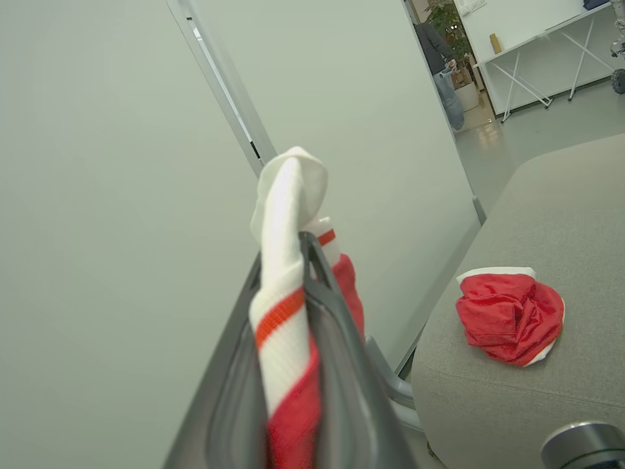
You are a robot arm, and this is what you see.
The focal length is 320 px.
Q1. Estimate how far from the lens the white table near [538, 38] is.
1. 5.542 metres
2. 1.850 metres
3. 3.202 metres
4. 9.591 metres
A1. 3. 3.202 metres

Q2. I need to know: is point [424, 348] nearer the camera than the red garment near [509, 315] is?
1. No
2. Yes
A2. 1. No

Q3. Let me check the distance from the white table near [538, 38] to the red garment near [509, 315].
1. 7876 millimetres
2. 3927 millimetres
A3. 2. 3927 millimetres

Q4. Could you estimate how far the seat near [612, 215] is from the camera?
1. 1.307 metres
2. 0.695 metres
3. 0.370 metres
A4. 2. 0.695 metres

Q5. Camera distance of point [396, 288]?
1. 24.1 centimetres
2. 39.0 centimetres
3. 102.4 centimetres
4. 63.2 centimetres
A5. 3. 102.4 centimetres

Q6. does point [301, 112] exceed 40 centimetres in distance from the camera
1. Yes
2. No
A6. 1. Yes

